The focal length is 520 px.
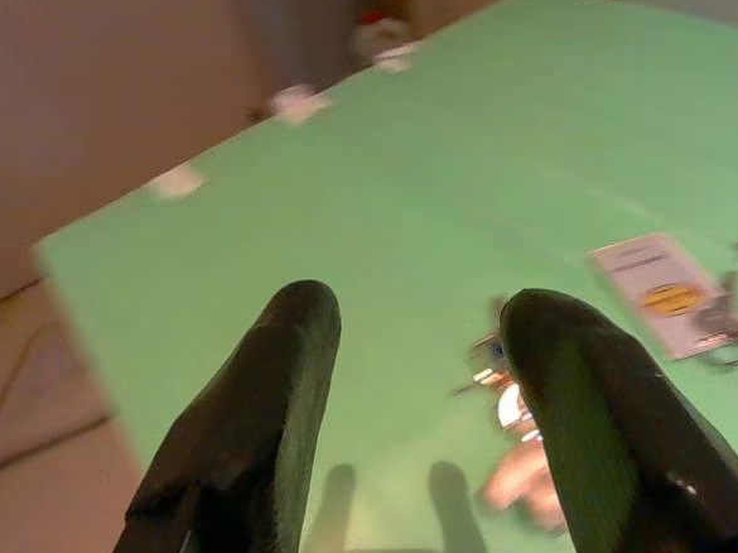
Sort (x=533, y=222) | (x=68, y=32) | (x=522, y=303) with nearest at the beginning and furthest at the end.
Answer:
(x=522, y=303) < (x=533, y=222) < (x=68, y=32)

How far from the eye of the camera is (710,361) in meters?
0.266

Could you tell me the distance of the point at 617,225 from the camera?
13.45 inches

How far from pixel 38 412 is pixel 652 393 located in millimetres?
1072

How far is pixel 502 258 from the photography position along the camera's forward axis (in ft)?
1.119

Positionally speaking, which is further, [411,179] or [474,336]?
[411,179]

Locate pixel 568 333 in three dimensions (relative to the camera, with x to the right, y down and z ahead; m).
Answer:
(0.031, 0.009, 0.078)

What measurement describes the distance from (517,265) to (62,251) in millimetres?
384

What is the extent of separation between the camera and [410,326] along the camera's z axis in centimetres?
31.6

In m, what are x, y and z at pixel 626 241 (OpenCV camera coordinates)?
(0.168, -0.023, 0.330)

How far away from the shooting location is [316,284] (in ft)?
0.329

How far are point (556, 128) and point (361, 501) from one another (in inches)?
13.13

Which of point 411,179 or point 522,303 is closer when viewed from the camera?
point 522,303

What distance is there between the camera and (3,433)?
0.906 meters

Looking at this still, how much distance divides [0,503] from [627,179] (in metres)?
1.050

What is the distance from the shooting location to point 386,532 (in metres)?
0.240

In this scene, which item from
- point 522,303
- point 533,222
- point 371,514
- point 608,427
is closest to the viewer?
point 608,427

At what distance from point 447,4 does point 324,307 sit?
941 millimetres

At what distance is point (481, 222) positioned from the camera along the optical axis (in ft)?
1.205

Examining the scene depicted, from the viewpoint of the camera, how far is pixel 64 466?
0.896 metres

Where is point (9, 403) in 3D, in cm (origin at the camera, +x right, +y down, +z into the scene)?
(-63.7, 22.5, 93.6)

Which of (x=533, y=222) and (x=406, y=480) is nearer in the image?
(x=406, y=480)

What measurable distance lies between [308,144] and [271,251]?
5.46 inches
